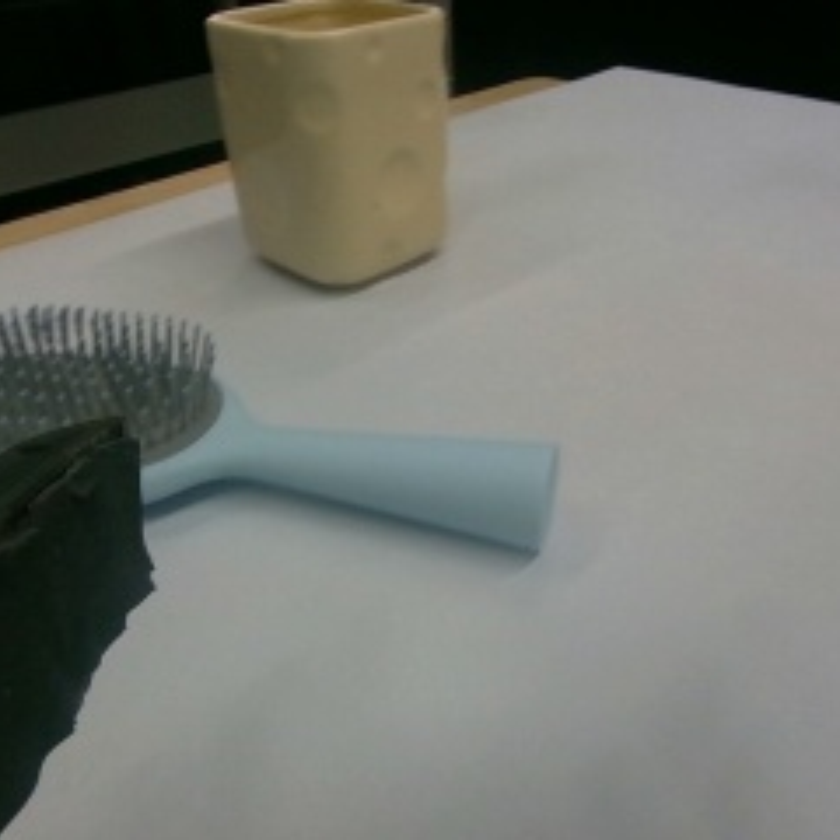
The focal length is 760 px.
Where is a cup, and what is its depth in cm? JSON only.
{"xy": [327, 64], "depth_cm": 29.3}
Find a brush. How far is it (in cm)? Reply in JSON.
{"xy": [26, 372], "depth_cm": 24.7}
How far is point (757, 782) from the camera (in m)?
0.166
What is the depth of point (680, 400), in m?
0.280
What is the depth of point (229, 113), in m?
0.339
